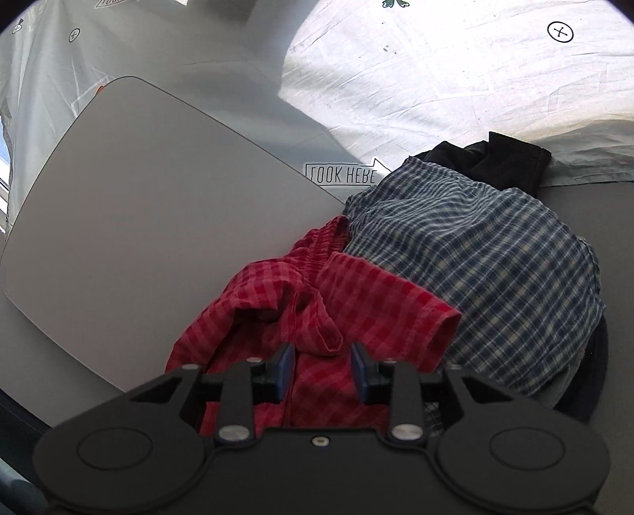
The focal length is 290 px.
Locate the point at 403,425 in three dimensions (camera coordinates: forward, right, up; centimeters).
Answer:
(5.9, 1.8, -3.4)

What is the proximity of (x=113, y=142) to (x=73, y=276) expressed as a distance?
0.655 ft

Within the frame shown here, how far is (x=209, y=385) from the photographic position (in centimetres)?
8.2

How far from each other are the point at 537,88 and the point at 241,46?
0.435m

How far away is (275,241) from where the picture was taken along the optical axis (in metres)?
0.397

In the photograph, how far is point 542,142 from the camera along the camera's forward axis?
282 millimetres

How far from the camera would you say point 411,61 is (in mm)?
308

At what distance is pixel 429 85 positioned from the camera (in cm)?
33.7

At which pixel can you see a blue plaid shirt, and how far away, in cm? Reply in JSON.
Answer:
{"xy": [487, 254], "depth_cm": 16.5}

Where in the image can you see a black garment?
[499,159]

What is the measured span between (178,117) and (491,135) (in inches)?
17.52

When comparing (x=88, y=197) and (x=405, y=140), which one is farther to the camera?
(x=405, y=140)

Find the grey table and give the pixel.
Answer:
(594, 206)

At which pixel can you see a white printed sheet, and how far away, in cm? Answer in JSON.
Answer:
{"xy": [436, 87], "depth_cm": 33.6}

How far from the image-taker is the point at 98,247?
12.34 inches

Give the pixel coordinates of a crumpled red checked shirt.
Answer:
(349, 309)

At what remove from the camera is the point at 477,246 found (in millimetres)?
170

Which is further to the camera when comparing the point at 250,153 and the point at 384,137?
the point at 384,137

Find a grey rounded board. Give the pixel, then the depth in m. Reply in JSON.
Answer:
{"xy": [151, 206], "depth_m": 0.341}

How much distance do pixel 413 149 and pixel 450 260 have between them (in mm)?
332

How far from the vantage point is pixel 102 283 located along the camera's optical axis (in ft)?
1.038

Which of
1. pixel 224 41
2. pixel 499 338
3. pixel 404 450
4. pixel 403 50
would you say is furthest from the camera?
pixel 224 41

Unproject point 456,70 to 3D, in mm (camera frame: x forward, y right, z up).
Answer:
(290, 176, 269)
